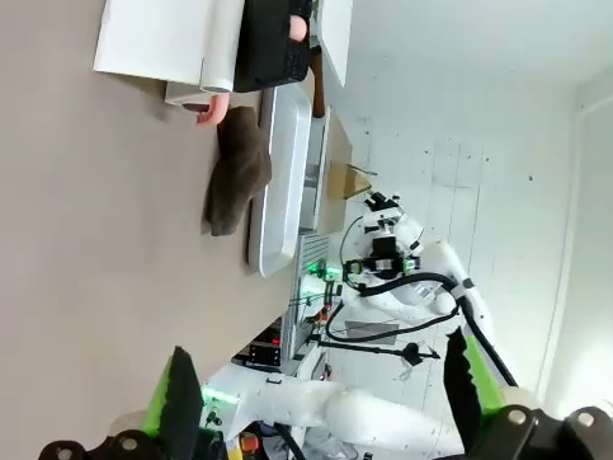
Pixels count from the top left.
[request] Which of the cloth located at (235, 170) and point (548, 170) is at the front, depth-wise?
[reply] The cloth located at (235, 170)
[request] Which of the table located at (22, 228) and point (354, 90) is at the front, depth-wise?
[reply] The table located at (22, 228)
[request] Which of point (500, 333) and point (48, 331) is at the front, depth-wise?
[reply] Point (48, 331)
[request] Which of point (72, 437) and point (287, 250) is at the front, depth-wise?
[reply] Point (72, 437)
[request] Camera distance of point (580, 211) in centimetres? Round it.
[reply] 318cm
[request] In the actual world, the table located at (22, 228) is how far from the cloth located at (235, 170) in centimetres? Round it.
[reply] 34cm
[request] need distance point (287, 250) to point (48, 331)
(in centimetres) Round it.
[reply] 74cm
